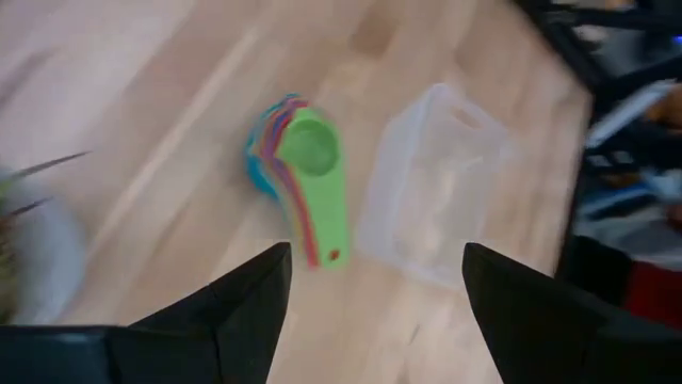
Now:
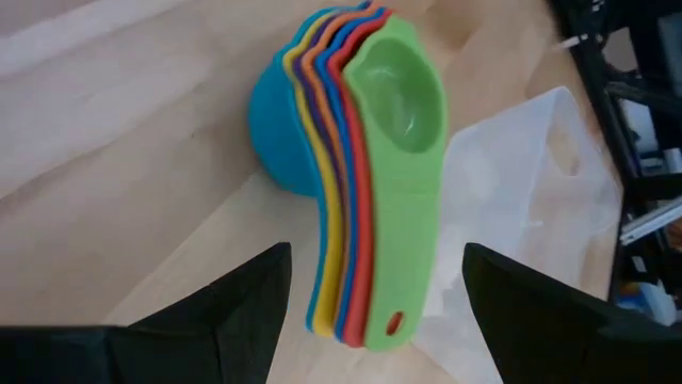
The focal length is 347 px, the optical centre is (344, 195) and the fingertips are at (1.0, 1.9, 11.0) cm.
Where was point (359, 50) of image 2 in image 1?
[282, 138]
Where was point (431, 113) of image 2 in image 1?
[332, 149]
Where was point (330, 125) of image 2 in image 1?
[279, 178]
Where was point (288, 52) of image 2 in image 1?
[251, 148]
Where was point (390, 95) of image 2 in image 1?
[311, 144]
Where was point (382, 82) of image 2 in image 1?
[305, 138]
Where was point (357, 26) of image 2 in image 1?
[280, 121]
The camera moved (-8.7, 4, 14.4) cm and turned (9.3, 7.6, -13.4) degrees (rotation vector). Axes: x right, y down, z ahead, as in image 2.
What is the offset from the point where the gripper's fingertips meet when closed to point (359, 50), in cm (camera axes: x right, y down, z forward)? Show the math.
Match in image 1: (282, 138)
Lens distortion: small
Without the rotation = (282, 138) rotated by (-9.3, -7.6, 13.4) degrees = (244, 175)
Shift in y = 175 − 50 = 125 px
Pixels from centre = 175 − 195 = -20 px
Depth = (focal length × move down − pixels from centre × move ahead) ÷ shift = (347 × 4 − (-20) × 14.4) ÷ 125 = (1388 − (-288)) ÷ 125 = 1676 ÷ 125 = 13.4 cm
Right of the camera = (x − centre x) × depth ÷ focal length = (359 − 344) × 13.4 ÷ 347 = 0.6 cm
Down from the camera = (y − centre y) × depth ÷ focal length = (50 − 195) × 13.4 ÷ 347 = -5.6 cm
Offset = (right, down, depth) − fingertips = (0.6, -5.6, 13.4) − (1.0, 1.9, 11.0) = (-0.4, -7.5, 2.4) cm
Between the fingers? no
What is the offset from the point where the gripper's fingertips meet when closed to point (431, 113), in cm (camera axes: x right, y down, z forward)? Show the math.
Match in image 1: (332, 149)
Lens distortion: small
Without the rotation = (332, 149) rotated by (-9.3, -7.6, 13.4) degrees = (291, 198)
Shift in x = 291 − 431 = -140 px
Pixels from centre = 291 − 344 = -53 px
Depth = (focal length × move right − pixels from centre × move ahead) ÷ shift = (347 × (-8.7) − (-53) × 14.4) ÷ (-140) = (-3018.9 − (-763.2)) ÷ (-140) = -2255.7 ÷ (-140) = 16.1 cm
Right of the camera = (x − centre x) × depth ÷ focal length = (431 − 344) × 16.1 ÷ 347 = 4.0 cm
Down from the camera = (y − centre y) × depth ÷ focal length = (113 − 195) × 16.1 ÷ 347 = -3.8 cm
Offset = (right, down, depth) − fingertips = (4.0, -3.8, 16.1) − (1.0, 1.9, 11.0) = (3.0, -5.7, 5.1) cm
Between the fingers? no
